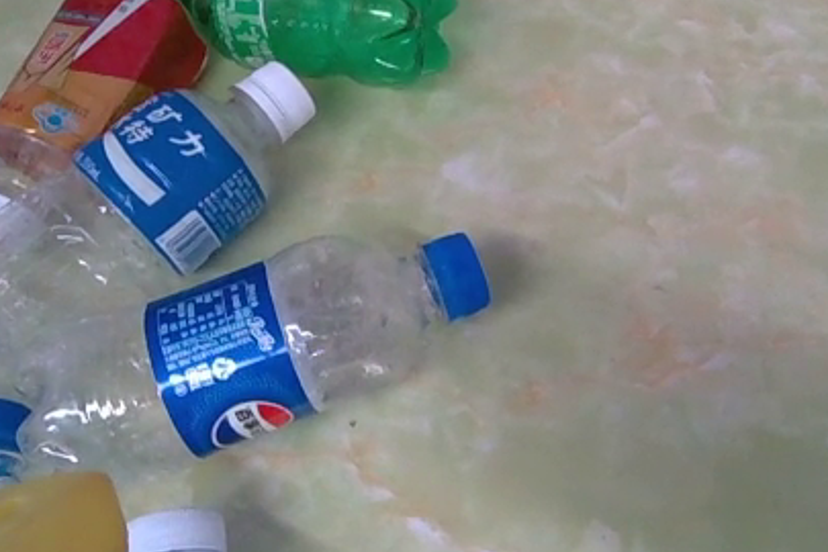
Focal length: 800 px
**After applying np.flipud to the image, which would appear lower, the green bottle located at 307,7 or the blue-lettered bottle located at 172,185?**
The green bottle.

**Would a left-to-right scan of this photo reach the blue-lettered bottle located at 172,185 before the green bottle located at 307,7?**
Yes.

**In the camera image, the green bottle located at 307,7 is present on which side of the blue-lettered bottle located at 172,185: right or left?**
Right.

